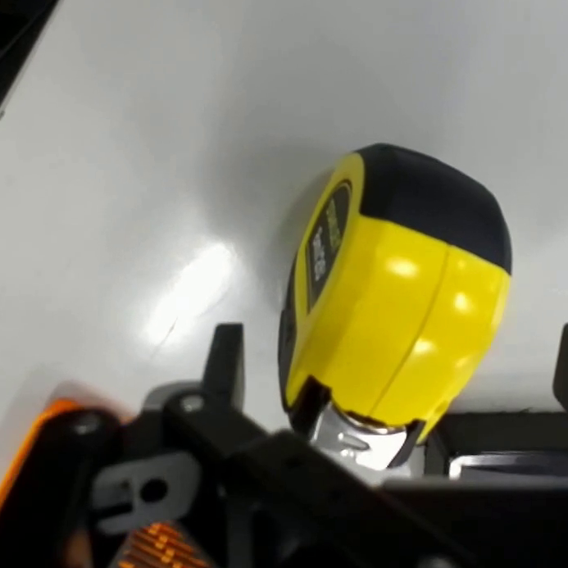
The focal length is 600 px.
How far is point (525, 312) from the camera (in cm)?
23.0
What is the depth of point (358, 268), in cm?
14.5
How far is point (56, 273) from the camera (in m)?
0.224
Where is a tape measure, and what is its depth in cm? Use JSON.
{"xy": [405, 302], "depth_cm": 14.4}
